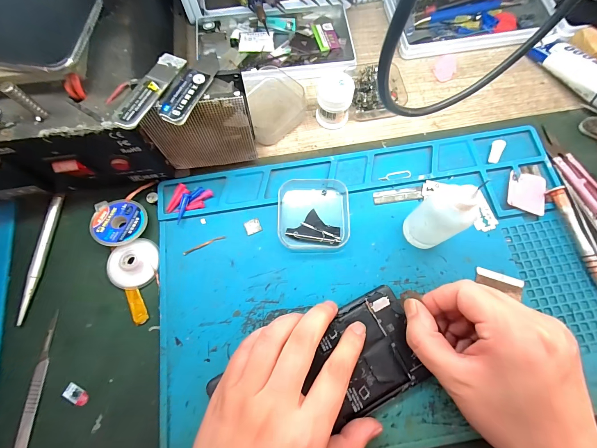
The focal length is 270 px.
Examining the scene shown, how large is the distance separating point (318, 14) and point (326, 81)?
152 mm

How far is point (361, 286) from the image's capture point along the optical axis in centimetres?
23.6

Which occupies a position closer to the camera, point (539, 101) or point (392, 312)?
point (392, 312)

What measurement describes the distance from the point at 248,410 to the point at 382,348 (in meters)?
0.109

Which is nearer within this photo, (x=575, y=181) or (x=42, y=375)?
(x=42, y=375)

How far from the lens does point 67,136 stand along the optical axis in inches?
7.32

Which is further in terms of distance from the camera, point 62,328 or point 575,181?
point 575,181

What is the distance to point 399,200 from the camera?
0.259 metres

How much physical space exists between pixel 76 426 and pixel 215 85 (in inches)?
10.94

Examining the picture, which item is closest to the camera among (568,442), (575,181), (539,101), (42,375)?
(568,442)

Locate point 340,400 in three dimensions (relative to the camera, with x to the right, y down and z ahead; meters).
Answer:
(0.027, 0.112, 0.173)

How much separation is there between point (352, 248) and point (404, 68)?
0.730 ft

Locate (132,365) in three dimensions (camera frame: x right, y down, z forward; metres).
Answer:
(-0.136, 0.116, 0.224)

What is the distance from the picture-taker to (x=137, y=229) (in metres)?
0.246

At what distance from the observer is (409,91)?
0.303 metres

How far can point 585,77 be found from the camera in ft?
0.908

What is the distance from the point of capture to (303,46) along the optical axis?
314 mm

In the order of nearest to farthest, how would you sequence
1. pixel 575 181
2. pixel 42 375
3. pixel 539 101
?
pixel 42 375, pixel 575 181, pixel 539 101

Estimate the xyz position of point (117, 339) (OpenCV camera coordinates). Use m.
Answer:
(-0.153, 0.098, 0.231)

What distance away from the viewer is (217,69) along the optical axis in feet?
0.649

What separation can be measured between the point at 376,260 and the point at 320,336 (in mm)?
89

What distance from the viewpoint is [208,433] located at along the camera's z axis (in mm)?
167

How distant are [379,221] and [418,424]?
6.33 inches
